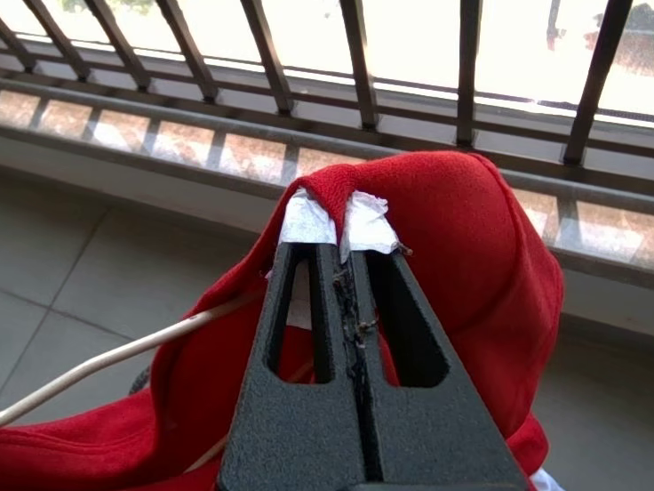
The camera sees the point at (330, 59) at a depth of 80 centimeters.
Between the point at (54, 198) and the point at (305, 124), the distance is 78 centimeters.
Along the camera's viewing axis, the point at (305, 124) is 83 centimeters out.
